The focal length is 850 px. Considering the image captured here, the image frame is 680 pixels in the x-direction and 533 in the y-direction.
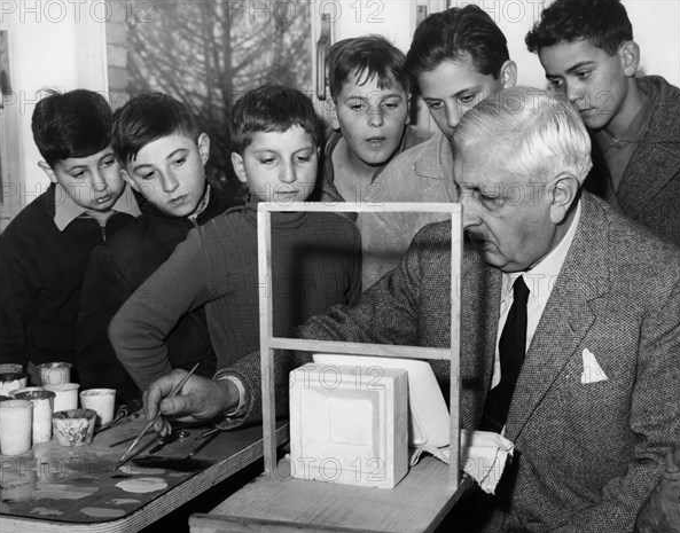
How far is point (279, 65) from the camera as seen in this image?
4171mm

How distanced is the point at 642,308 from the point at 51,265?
2.45 m

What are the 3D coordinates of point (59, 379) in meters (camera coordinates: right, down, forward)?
(-0.84, 0.34, 2.52)

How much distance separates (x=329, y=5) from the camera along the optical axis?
3892mm

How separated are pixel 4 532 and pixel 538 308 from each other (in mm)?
1392

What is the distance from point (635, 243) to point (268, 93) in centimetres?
133

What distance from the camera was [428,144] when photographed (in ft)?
9.96

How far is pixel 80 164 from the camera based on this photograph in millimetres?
3423

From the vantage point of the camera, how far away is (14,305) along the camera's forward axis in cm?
354

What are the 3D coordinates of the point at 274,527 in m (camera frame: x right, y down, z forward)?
(-0.12, 0.47, 1.52)

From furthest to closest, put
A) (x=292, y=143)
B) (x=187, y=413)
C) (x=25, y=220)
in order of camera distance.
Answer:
(x=25, y=220) > (x=292, y=143) > (x=187, y=413)

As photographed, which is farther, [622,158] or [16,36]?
[16,36]

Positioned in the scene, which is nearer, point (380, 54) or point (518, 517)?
point (518, 517)

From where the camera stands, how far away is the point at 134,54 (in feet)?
14.2

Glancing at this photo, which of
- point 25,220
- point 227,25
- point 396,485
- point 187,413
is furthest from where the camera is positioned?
point 227,25

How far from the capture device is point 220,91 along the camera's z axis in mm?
4339

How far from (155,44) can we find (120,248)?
64.3 inches

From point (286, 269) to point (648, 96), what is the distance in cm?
144

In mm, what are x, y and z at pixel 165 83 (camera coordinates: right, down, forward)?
(-904, -951, 4393)

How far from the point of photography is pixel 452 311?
1.64 m

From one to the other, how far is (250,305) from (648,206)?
4.57ft

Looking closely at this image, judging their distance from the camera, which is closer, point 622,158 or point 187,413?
point 187,413

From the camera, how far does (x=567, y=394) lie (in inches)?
82.5
